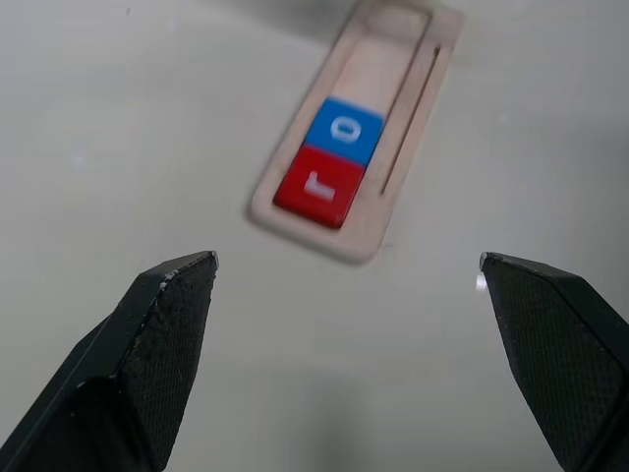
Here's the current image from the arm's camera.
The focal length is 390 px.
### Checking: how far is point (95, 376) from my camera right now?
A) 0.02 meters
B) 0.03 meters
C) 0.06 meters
C

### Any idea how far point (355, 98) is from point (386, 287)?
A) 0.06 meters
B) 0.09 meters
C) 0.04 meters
B

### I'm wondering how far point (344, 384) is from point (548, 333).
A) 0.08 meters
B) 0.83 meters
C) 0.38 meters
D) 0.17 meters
A

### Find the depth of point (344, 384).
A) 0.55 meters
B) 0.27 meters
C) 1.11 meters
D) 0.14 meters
D

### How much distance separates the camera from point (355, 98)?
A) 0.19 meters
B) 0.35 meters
A

